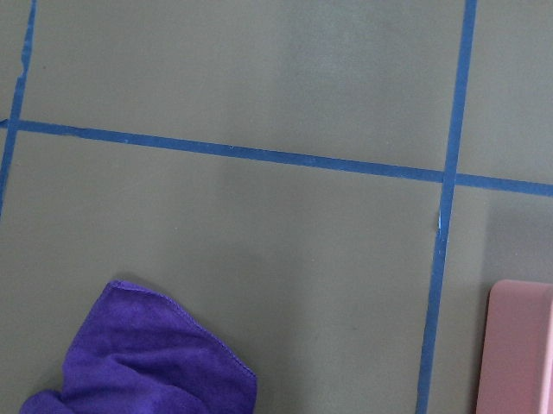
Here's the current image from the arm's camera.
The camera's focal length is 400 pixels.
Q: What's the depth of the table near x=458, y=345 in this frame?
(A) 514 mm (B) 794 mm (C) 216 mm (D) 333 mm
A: D
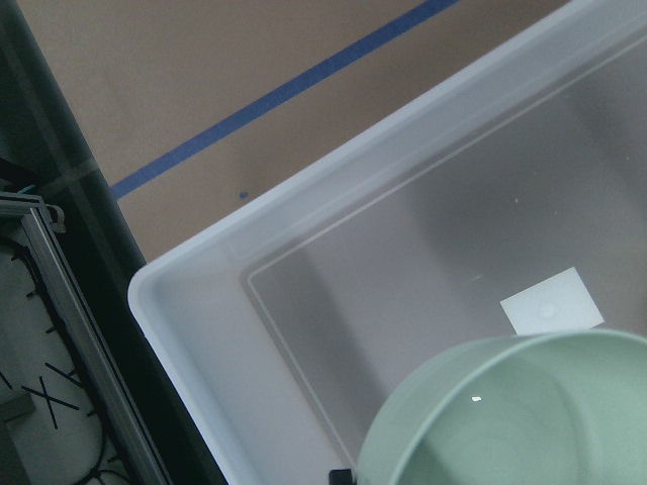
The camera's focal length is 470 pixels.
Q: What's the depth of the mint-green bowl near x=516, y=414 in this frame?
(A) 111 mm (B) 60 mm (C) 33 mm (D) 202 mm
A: D
